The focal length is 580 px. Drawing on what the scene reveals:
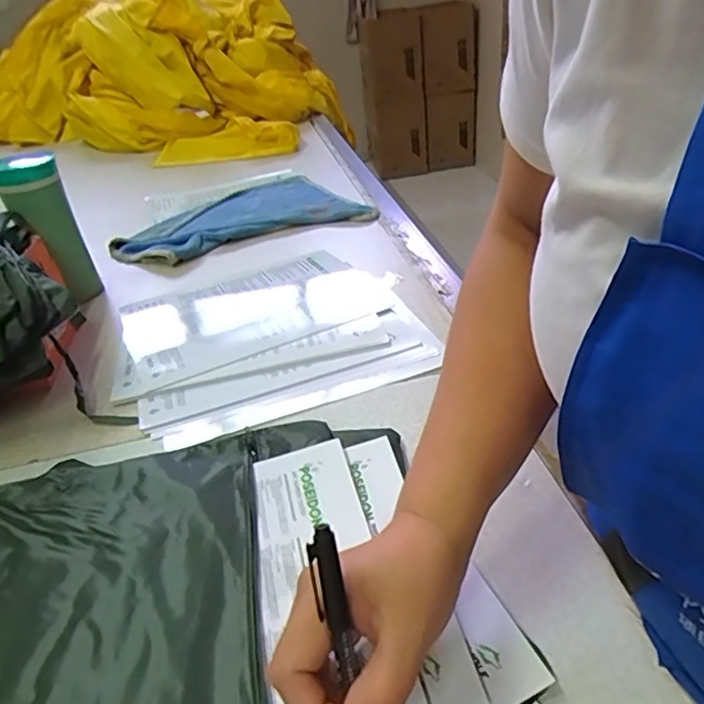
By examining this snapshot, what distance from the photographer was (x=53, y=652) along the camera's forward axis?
335 mm

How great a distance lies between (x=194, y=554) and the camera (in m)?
0.385

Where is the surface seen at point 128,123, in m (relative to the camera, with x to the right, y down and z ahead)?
(-0.641, -0.657, 1.661)

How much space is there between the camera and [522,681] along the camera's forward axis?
308mm

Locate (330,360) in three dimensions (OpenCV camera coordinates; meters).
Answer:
(-0.022, 0.009, 0.594)

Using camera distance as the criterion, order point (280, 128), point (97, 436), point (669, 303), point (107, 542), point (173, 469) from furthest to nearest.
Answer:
1. point (280, 128)
2. point (97, 436)
3. point (173, 469)
4. point (107, 542)
5. point (669, 303)

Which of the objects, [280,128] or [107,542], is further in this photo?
[280,128]

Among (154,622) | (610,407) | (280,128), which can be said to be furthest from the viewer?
(280,128)

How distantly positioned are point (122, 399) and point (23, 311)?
119 millimetres

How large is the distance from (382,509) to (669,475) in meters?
0.257

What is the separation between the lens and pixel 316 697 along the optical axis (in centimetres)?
25.1

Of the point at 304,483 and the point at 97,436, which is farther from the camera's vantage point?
the point at 97,436

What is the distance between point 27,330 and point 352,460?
312 mm

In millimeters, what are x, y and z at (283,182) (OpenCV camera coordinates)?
(-136, -336, 1148)

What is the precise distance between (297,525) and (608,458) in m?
0.250

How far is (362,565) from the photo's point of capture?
28.6 cm

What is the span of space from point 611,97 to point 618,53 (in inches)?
0.50

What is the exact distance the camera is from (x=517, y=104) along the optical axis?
291 mm

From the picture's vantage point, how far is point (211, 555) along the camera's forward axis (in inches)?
14.98

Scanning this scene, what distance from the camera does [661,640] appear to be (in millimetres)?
299

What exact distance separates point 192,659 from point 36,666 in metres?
0.092

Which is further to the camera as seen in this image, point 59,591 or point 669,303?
point 59,591

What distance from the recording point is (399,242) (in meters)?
0.849
